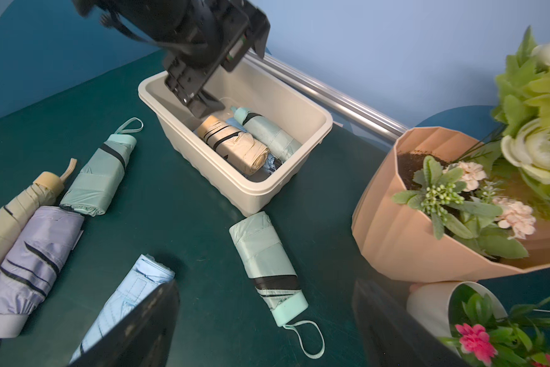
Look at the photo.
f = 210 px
In a straight line, how far is the storage box seen at (249, 191) from the fingertips, in millimeters? Return JSON.
Answer:
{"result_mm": 191}
How far ahead of the fingertips, in the direction they point, is the peach flower pot seen at (418, 247), in millimeters? Return JSON.
Answer:
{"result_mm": 138}
Must the jaws be moved left so they line up with the peach flower pot seen at (418, 247)? Return JSON.
Answer:
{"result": false}
How far away along the pointing direction is the mint-green umbrella seen at (261, 253) from the gripper fingertips, in millimeters? Return JSON.
Answer:
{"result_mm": 194}
